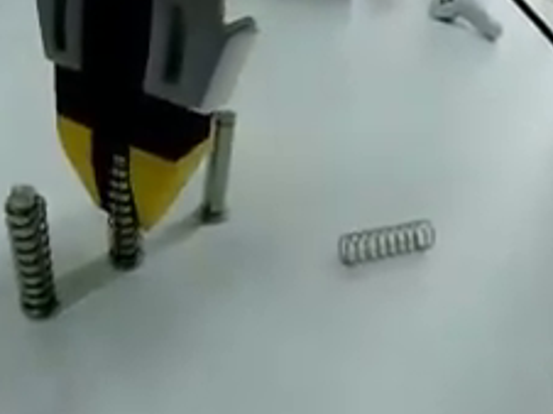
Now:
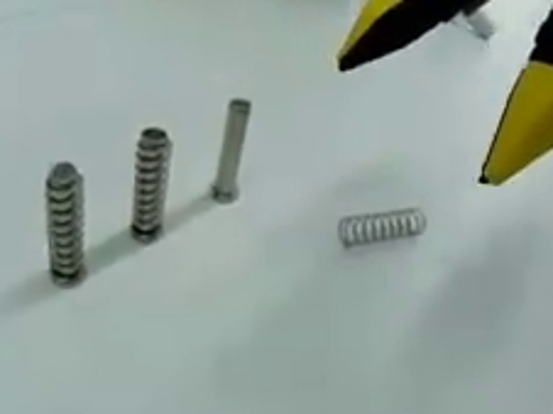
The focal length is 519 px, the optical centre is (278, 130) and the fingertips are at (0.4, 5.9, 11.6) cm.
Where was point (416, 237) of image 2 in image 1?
[424, 251]
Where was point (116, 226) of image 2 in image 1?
[91, 252]
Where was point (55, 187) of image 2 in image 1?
[14, 212]
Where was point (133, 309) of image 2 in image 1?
[117, 335]
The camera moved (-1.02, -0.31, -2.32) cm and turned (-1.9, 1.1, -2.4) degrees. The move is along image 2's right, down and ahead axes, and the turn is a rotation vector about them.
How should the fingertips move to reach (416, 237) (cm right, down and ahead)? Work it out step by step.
Same point in image 1: (424, 251)
Lens distortion: small
With the camera's turn undone = (424, 251) rotated by (1.9, -1.1, 2.4) degrees = (408, 238)
Shift in x = 408 − 416 = -8 px, too small to triangulate
Depth by eye ≈ 29.4 cm
Right of the camera ≈ 8.2 cm
Down from the camera ≈ 6.3 cm
From the fingertips = (right, down, depth) − fingertips = (8.2, 6.3, 29.4) − (0.4, 5.9, 11.6) = (7.8, 0.4, 17.8) cm
Between the fingers? no
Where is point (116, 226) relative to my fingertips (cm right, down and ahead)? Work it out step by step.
Same point in image 1: (91, 252)
Lens distortion: too large to triangulate
Depth by eye ≈ 25.1 cm
Right of the camera ≈ -8.2 cm
Down from the camera ≈ 4.9 cm
From the fingertips = (right, down, depth) − fingertips = (-8.2, 4.9, 25.1) − (0.4, 5.9, 11.6) = (-8.6, -1.0, 13.5) cm
Between the fingers? no
